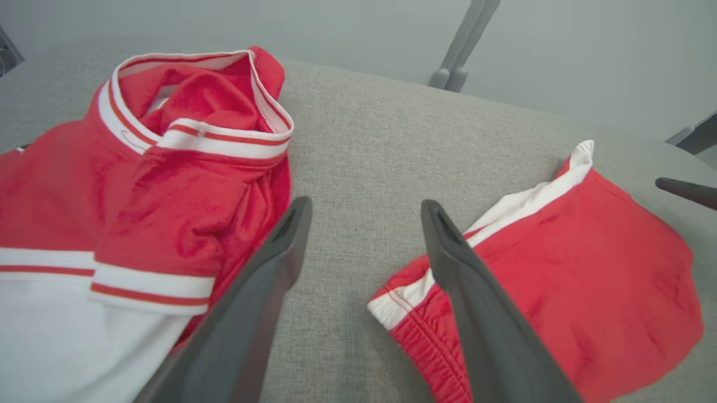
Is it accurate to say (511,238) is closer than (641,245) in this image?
Yes

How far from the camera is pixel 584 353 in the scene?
170 millimetres

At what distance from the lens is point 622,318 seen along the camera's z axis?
0.191 m

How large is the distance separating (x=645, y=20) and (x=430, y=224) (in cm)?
84.5

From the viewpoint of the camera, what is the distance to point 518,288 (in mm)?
193

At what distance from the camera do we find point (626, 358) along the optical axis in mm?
173

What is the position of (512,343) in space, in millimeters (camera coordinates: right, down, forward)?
(33, 33, 58)

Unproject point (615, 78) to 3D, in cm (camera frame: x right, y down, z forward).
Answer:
(65.9, -29.5, 66.7)

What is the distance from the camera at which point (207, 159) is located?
15.2 cm

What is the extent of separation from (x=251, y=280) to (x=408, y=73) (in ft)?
2.152

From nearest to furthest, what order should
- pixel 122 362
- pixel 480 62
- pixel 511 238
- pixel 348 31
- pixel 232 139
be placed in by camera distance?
pixel 122 362
pixel 232 139
pixel 511 238
pixel 348 31
pixel 480 62

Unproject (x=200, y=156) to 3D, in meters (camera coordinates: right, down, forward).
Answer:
(-0.087, -0.020, 0.150)

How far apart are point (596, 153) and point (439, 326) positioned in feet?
1.164

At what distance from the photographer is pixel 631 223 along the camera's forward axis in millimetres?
264

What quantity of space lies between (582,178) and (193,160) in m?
0.330

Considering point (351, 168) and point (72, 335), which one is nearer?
point (72, 335)

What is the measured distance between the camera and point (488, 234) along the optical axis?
20.4 centimetres

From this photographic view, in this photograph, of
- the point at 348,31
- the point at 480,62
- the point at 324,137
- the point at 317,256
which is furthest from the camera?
the point at 480,62

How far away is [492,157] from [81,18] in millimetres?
759

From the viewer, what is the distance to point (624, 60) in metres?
0.624

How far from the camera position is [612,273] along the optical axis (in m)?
0.219

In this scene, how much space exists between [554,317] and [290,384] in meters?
0.176

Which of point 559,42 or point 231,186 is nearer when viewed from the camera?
point 231,186
